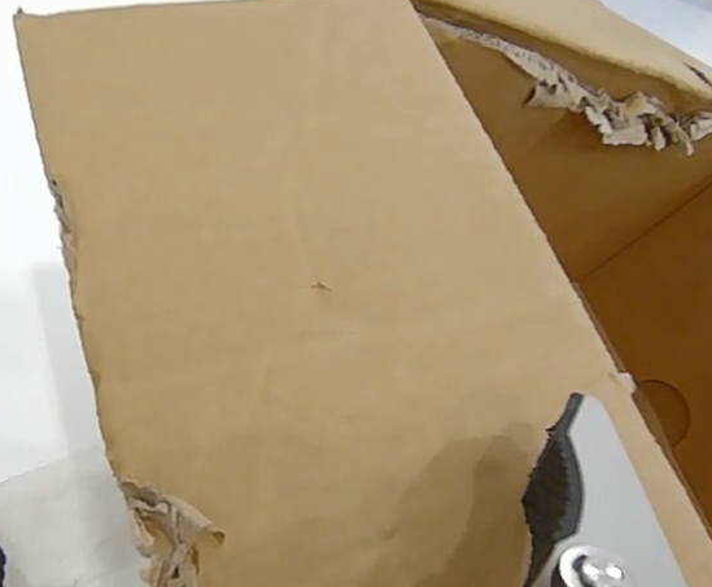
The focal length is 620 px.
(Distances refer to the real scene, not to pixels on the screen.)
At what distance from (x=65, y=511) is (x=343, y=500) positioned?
0.502ft

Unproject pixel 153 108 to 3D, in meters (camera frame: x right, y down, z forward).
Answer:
(-0.048, -0.044, 0.148)

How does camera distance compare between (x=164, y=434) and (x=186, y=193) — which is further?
(x=186, y=193)

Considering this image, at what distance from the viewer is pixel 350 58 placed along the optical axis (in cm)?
17.9

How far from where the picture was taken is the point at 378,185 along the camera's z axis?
0.156 m

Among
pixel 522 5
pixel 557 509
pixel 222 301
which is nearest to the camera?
pixel 557 509

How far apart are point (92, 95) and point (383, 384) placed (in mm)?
98

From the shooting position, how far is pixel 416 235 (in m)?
0.151

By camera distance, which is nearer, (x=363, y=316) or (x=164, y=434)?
(x=164, y=434)

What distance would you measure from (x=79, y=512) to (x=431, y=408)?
16.0 centimetres

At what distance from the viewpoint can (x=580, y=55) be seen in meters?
0.275

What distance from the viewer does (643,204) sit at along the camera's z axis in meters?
0.415

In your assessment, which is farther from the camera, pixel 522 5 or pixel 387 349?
pixel 522 5

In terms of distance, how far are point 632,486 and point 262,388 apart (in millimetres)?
65

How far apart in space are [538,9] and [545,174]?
0.084 m

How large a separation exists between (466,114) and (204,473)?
12.5 cm

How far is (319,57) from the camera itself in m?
0.174

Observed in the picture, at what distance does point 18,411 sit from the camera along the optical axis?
22.4 centimetres

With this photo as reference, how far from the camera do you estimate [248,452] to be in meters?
0.111

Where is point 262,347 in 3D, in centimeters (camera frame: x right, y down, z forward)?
(-1.9, 1.1, 12.4)

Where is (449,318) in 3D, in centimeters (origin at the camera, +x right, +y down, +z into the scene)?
(2.0, 0.6, 14.1)

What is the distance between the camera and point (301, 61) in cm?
17.1

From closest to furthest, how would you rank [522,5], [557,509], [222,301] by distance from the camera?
[557,509], [222,301], [522,5]
